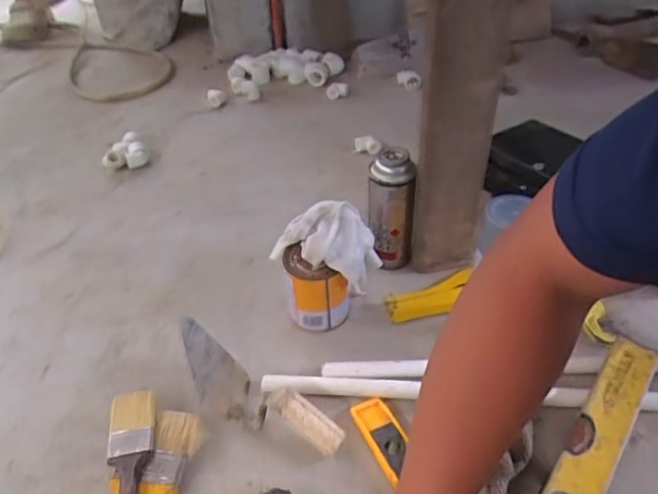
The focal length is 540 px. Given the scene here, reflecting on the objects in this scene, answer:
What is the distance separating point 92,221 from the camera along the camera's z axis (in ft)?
3.18

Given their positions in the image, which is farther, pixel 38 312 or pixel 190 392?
pixel 38 312

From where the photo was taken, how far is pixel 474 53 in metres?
0.59

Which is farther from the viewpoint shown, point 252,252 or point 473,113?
point 252,252

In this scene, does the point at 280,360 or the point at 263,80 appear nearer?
the point at 280,360

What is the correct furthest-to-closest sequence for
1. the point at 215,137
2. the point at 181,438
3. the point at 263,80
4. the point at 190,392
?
the point at 263,80
the point at 215,137
the point at 190,392
the point at 181,438

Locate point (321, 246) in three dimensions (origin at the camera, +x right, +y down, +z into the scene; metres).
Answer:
(-0.010, -0.001, 0.665)

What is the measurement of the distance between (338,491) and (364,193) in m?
0.55

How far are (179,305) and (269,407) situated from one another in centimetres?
24.4

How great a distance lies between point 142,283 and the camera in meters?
0.84

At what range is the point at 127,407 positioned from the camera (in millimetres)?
610

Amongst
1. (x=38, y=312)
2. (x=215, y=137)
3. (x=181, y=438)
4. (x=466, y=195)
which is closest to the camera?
(x=181, y=438)

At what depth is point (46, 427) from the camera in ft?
2.13

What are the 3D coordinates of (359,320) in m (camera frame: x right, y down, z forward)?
(0.042, 0.103, 0.760)

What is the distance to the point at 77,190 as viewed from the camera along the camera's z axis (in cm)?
105.1

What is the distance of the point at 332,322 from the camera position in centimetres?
72.4

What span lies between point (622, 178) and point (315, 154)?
887 millimetres

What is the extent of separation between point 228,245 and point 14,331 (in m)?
0.33

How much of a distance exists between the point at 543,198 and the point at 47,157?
46.64 inches

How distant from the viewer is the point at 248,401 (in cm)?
67.2

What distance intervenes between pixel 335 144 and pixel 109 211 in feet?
1.54

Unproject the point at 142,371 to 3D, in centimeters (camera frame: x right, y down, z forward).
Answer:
(-24.1, 16.1, 69.8)

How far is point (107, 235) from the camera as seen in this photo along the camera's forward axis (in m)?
0.95
